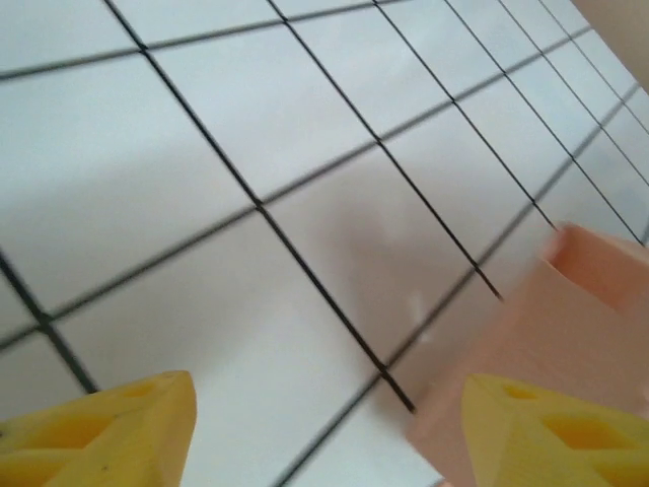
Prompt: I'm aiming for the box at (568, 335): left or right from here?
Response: Right, no doubt.

